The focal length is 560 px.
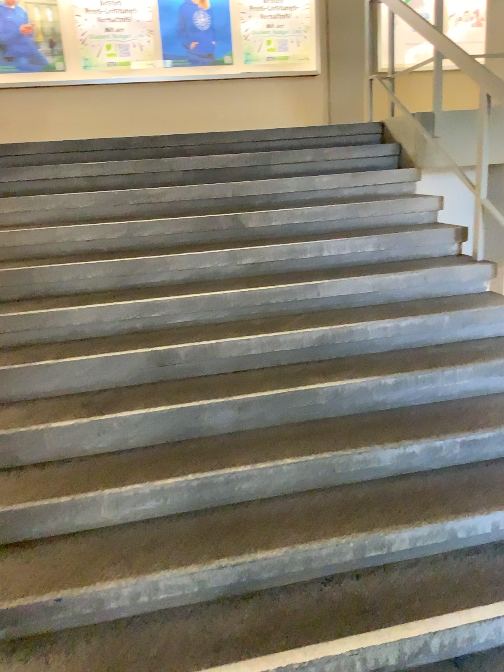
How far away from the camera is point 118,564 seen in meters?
1.83

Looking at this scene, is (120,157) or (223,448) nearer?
(223,448)

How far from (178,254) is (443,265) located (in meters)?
1.47

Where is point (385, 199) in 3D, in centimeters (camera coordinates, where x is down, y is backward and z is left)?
(-80, -348, -84)

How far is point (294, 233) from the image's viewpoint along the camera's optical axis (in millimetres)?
3273

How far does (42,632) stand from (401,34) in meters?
4.25

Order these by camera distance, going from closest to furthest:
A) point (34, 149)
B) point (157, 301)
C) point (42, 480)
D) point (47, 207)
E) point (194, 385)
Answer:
point (42, 480) < point (194, 385) < point (157, 301) < point (47, 207) < point (34, 149)

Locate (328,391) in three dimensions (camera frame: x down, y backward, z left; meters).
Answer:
(0.27, -2.40, -0.33)

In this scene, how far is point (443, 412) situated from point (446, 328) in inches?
19.1

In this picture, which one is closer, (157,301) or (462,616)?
(462,616)

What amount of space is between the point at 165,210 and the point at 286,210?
728 millimetres

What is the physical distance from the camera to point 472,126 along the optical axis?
148 inches

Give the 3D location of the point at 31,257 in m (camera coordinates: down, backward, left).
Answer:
(-0.38, -3.01, 1.18)

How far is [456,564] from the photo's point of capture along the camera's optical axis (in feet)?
6.48

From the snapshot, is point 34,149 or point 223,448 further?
point 34,149

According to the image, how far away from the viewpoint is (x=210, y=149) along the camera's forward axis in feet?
12.6

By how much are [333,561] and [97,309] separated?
157 centimetres

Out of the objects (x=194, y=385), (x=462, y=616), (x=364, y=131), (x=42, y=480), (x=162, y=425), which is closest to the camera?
(x=462, y=616)

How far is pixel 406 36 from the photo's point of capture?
406 cm

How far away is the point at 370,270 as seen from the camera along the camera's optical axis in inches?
121

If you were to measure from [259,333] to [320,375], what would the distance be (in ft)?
1.21

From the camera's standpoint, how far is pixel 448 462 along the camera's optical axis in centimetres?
225

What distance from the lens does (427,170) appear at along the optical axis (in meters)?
3.78
